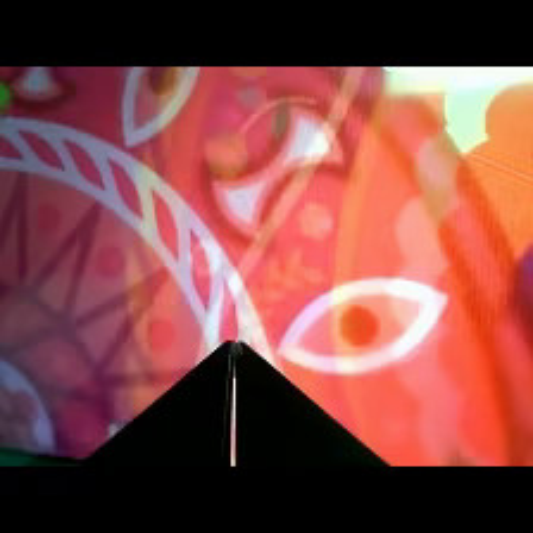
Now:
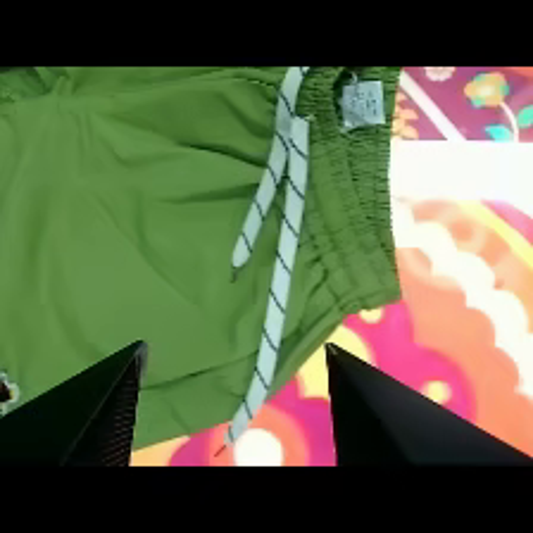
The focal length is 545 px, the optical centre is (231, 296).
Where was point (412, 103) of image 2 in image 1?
out of view
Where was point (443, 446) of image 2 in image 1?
on the gripper
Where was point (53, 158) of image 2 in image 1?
out of view
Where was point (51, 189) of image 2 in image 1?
out of view
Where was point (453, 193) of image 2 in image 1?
out of view
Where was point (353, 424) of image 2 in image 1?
on the gripper
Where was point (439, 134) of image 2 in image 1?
out of view
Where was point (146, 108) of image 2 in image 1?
out of view
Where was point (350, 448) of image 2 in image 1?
on the gripper
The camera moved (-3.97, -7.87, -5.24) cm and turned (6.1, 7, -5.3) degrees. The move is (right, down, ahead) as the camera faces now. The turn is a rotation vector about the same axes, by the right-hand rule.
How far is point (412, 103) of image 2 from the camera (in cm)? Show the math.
Same point in image 1: out of view, so can't triangulate
Depth by eye ~ 43.4 cm
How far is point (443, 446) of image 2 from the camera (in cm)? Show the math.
Same point in image 1: it moves with the camera, so can't triangulate
Depth by eye ~ 10.1 cm
